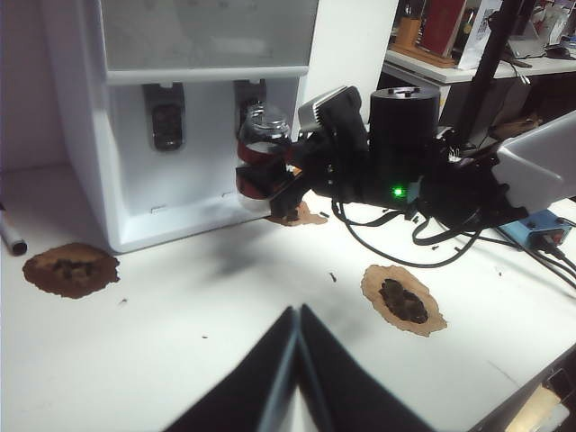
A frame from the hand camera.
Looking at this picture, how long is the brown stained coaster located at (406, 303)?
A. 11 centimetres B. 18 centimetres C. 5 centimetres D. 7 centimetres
A. 11 centimetres
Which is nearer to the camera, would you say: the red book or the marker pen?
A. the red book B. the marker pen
B. the marker pen
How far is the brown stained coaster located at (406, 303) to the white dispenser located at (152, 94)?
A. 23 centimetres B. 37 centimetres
B. 37 centimetres
